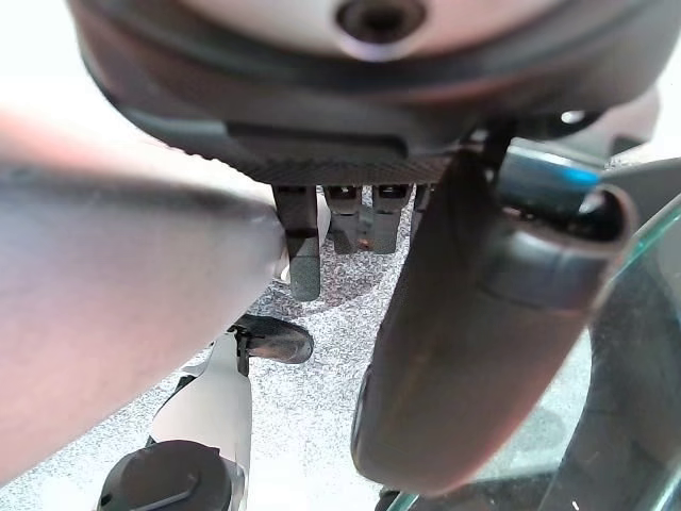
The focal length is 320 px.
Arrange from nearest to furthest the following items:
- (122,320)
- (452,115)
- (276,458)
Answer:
(452,115) < (122,320) < (276,458)

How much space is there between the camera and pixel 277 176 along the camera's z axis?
0.253ft

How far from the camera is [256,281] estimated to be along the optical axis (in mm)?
124

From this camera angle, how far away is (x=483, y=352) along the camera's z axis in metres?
0.06

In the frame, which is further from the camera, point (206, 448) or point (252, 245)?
point (206, 448)

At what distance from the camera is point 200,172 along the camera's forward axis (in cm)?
9.6

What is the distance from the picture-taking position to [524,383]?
6.8cm

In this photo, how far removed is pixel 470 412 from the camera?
72 mm

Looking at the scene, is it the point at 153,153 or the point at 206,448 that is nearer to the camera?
the point at 153,153

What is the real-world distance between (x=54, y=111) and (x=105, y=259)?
37mm

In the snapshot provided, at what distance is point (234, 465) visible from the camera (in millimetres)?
275

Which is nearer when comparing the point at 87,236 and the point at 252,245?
the point at 87,236

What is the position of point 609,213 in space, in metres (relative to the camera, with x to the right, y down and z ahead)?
(0.043, -0.010, 0.056)

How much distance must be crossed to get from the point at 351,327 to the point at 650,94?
55.2 centimetres

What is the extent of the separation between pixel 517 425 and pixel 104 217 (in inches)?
4.12

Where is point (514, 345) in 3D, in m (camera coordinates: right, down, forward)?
(0.029, 0.014, 0.061)

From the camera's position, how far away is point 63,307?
62 mm

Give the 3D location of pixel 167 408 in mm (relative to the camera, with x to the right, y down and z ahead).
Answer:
(-192, 139, 328)

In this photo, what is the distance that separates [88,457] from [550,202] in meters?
0.87

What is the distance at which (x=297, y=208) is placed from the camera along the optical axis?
119 millimetres

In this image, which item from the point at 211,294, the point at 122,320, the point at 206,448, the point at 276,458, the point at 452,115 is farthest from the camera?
the point at 276,458

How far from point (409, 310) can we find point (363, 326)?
20.50 inches

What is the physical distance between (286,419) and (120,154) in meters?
0.63
